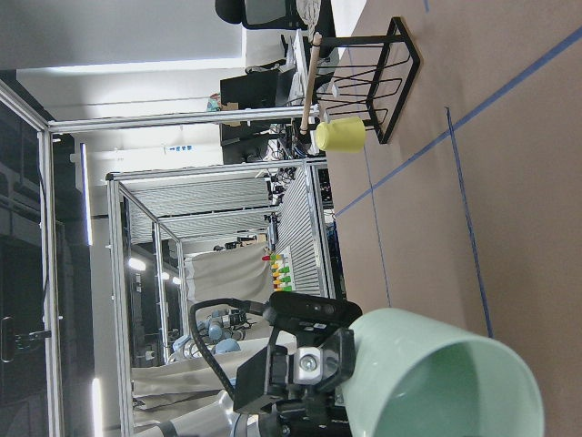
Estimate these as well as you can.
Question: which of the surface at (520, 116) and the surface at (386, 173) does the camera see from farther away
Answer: The surface at (386, 173)

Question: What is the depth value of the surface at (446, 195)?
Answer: ~0.703 m

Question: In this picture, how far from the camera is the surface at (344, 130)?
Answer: ~0.842 m

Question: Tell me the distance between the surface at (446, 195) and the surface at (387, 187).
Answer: ~0.257 m

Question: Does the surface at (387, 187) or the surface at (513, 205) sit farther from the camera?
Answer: The surface at (387, 187)

